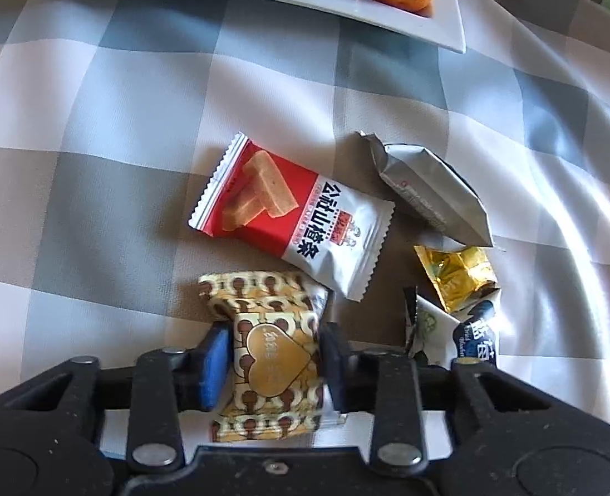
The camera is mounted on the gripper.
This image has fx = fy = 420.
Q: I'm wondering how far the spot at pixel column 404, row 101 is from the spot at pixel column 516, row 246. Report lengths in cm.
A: 9.8 cm
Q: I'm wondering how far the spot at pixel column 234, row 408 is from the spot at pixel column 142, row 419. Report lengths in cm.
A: 6.7 cm
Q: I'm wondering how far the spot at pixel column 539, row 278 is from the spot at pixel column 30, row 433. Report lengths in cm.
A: 23.5 cm
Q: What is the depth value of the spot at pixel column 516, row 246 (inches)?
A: 8.1 in
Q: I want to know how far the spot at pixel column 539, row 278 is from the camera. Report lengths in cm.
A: 20.6 cm
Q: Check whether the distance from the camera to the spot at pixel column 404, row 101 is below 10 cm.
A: nope
